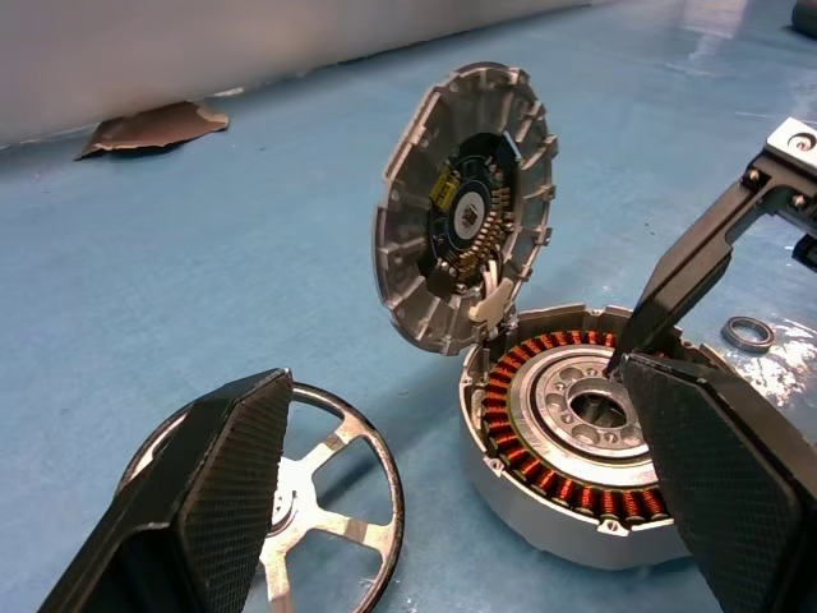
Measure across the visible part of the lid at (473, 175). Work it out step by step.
Physical size ≈ 8.9 cm
Opposite edges: (434, 351), (499, 64)
Apparent size = √((499 - 434)² + (351 - 64)²) = 294 px
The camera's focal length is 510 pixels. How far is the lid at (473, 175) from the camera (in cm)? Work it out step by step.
Depth = focal length × physical size / apparent size = 510 × 8.9 / 294 = 15.4 cm
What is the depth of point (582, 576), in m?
0.15
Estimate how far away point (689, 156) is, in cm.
36.7
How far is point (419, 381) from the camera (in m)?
0.21
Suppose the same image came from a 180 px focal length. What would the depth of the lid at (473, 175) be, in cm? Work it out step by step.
Depth = focal length × physical size / apparent size = 180 × 8.9 / 294 = 5.4 cm
